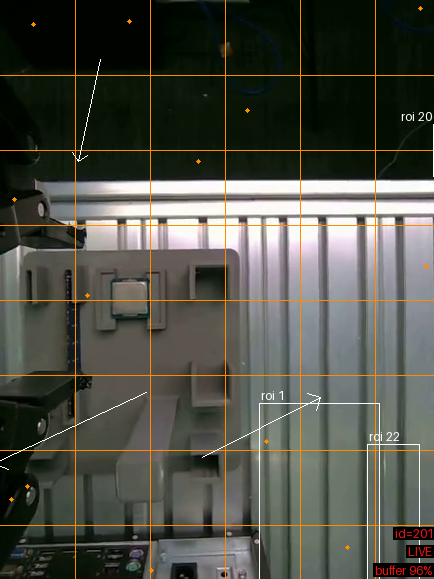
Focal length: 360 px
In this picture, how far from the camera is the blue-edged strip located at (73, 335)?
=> 0.329 meters.
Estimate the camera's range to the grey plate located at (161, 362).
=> 0.348 meters.
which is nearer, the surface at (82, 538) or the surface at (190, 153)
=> The surface at (82, 538).
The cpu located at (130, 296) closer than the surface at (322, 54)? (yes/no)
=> Yes.
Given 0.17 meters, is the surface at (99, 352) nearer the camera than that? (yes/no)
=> No.
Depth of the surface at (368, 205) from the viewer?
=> 0.360 meters.
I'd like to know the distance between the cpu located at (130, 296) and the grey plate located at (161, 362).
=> 0.071 meters.
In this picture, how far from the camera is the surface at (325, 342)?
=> 0.361 meters.
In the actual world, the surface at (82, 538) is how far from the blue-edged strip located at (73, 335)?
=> 0.209 meters.
